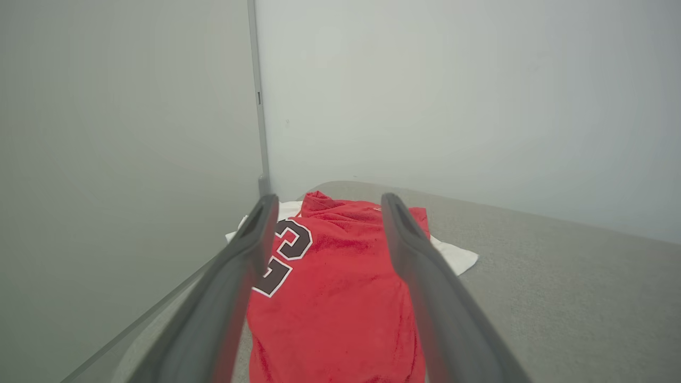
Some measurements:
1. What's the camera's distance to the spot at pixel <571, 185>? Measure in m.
Maybe 0.581 m.
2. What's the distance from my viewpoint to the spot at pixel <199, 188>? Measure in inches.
Roughly 27.6 in from the viewpoint.
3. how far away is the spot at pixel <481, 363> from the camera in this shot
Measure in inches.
That's 1.9 in.
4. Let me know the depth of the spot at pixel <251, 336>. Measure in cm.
Depth: 25.7 cm.
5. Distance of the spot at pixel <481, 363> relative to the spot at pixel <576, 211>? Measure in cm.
It comes to 76.7 cm.
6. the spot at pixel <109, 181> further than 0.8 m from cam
No
